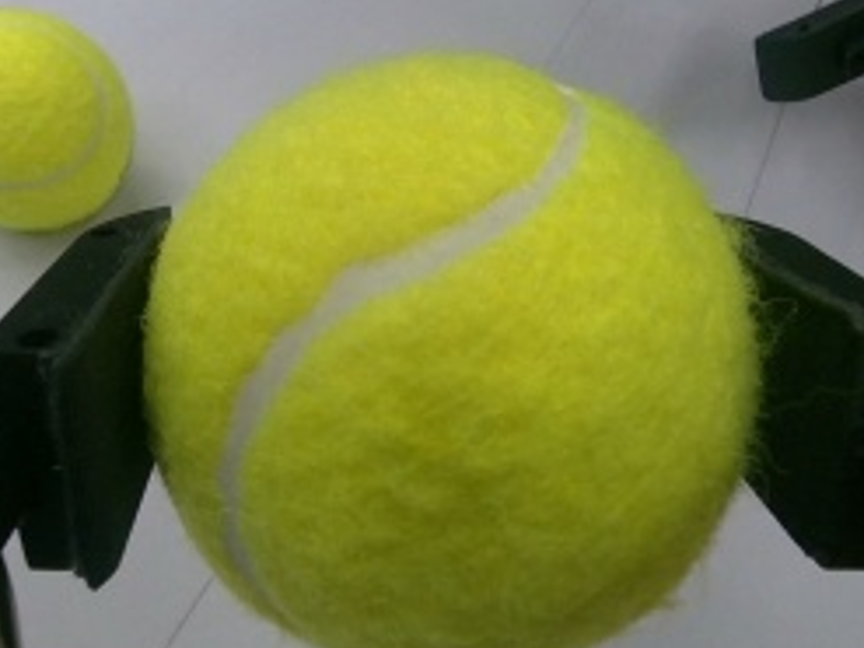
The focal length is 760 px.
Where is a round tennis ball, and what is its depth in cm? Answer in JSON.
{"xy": [19, 113], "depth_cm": 21.0}
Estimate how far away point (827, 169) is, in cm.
28.6
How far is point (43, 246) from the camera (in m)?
0.25
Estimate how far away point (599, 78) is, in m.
0.31
